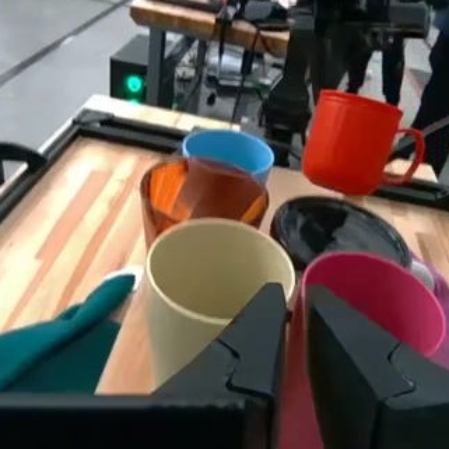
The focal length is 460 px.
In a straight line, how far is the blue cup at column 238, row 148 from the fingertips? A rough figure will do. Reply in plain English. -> Measured from the fingertips, the blue cup at column 238, row 148 is 31 centimetres away.
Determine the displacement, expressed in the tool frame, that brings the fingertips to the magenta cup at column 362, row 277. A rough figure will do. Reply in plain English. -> The TCP reaches the magenta cup at column 362, row 277 after a tool-frame translation of 5 centimetres to the right, 6 centimetres down and 14 centimetres forward.
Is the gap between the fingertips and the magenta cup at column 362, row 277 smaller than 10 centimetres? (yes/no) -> No.
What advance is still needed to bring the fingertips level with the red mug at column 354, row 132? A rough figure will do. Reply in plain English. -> For the fingertips to be even with the red mug at column 354, row 132, the arm must advance 32 centimetres.
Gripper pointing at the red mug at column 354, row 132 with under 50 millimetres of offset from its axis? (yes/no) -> No.
